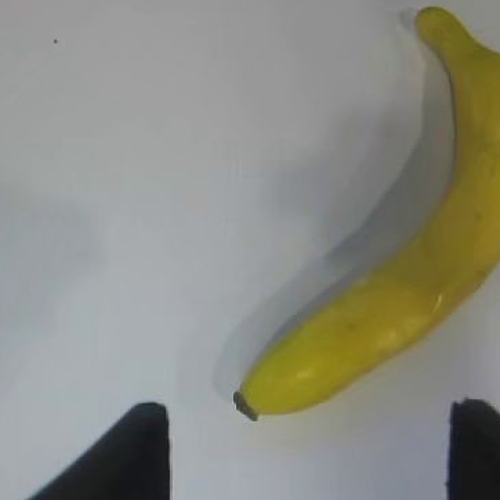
Quick one: lateral offset from the jaws to the yellow banana at column 428, row 246? I need it in cm.
Answer: Right: 4.9 centimetres.
